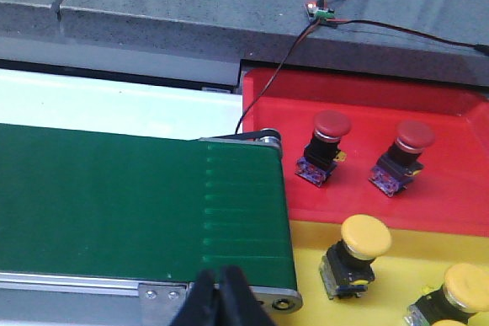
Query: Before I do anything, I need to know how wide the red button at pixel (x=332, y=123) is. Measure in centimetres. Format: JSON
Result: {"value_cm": 3}
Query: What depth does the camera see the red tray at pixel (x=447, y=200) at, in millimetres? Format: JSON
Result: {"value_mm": 453}
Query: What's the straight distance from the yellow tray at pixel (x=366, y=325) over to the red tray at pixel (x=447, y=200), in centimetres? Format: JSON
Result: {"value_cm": 19}
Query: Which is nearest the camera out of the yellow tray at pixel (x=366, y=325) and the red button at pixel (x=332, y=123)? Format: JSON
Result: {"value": "yellow tray"}
